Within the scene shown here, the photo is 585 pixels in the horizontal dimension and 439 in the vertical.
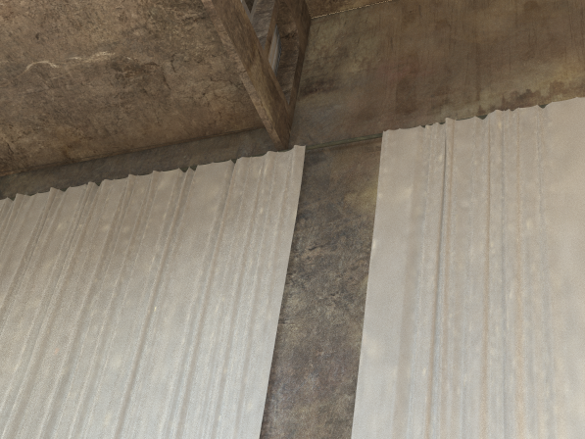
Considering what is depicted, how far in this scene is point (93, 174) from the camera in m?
12.1

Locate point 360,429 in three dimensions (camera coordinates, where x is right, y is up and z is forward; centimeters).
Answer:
(62, -192, 774)

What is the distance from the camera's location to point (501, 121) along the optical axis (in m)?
9.74

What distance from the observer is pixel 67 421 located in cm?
907

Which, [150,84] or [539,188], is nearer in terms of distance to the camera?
[539,188]

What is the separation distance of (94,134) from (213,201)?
2.39 meters

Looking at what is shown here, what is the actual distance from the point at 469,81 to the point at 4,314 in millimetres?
6357

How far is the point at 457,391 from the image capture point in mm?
7693

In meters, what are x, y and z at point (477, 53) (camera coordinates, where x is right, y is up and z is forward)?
(2.33, 2.07, 10.95)

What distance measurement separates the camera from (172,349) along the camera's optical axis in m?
9.22

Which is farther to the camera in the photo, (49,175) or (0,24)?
(49,175)

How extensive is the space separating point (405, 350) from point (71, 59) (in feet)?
18.9

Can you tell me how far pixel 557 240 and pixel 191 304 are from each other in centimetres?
396

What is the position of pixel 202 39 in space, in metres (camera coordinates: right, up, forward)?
(-1.07, 2.12, 10.53)

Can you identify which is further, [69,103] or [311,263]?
[69,103]

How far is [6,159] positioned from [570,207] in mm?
7987

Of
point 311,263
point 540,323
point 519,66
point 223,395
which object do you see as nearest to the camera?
point 540,323

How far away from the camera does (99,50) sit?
10.9 m

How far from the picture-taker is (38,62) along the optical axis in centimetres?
1114

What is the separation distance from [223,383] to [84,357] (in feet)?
6.08

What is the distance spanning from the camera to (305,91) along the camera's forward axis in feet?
38.3

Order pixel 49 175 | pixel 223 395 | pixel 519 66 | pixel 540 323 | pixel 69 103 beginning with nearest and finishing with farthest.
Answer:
pixel 540 323 < pixel 223 395 < pixel 519 66 < pixel 69 103 < pixel 49 175

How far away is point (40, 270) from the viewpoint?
10.9 m
